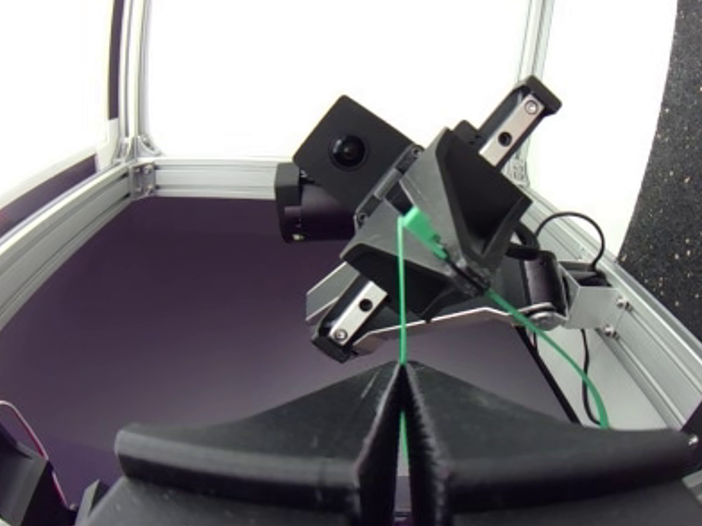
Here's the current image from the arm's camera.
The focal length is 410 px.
Operator: How far does the camera sit from pixel (x=203, y=160)? Give it in millimeters.
Robot: 720 mm
Operator: how far away is pixel (x=385, y=167) from the camera in this shot
Give it in millimeters.
Robot: 197 mm
Operator: From the camera's point of view, is pixel (x=468, y=8) or pixel (x=650, y=373) farther away?
Robot: pixel (x=468, y=8)
Operator: Depth reading at pixel (x=83, y=101)? Give it in millimeters.
Robot: 552 mm
Operator: Which object lies further away from the lens, pixel (x=611, y=276) or pixel (x=226, y=40)?
Robot: pixel (x=226, y=40)
Operator: Q: distance between pixel (x=611, y=276) and pixel (x=385, y=167)? Give it in millimeters.
Robot: 363 mm
